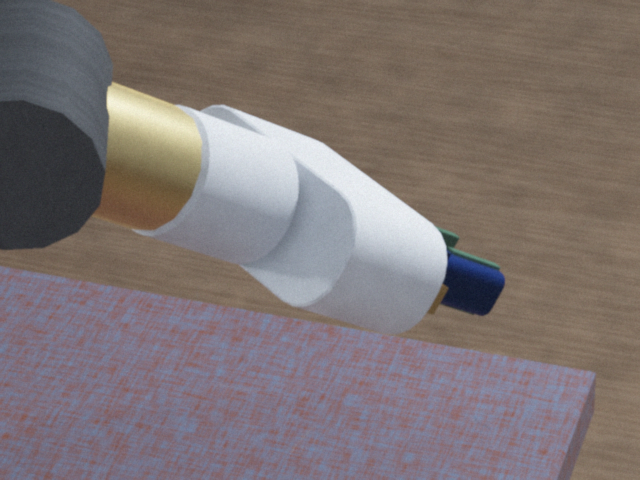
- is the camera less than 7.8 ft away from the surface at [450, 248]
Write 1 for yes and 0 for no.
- 1
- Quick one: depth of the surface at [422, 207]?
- 7.8 ft.
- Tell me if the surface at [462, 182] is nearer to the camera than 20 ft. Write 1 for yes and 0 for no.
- 1
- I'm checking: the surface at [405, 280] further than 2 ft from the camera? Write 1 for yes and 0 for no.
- 1
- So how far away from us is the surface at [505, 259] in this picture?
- 7.6 ft.
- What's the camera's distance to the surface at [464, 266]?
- 3.4 ft.
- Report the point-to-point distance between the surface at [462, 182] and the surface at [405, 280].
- 4.7 ft.
